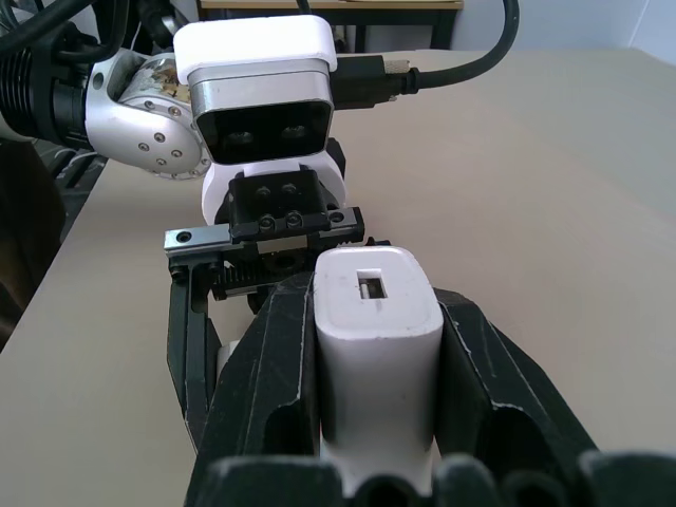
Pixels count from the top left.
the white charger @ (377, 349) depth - 2.6 inches
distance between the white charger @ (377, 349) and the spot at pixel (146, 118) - 7.3 inches
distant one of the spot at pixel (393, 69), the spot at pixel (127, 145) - the spot at pixel (127, 145)
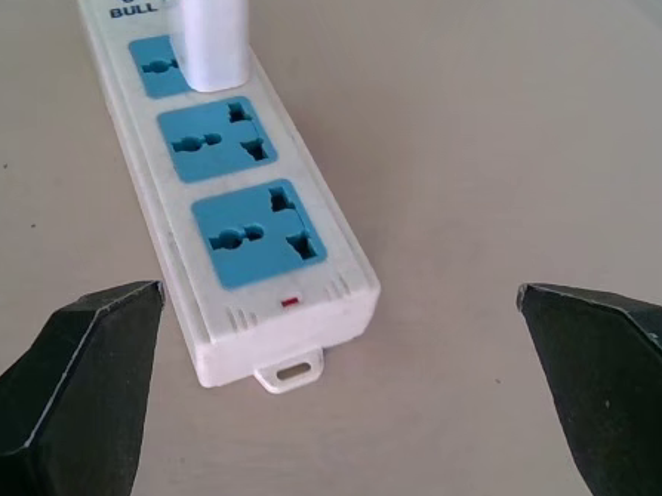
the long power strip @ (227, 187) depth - 7.3 inches
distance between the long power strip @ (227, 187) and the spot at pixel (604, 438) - 5.3 inches
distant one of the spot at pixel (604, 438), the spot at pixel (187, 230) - the spot at pixel (187, 230)
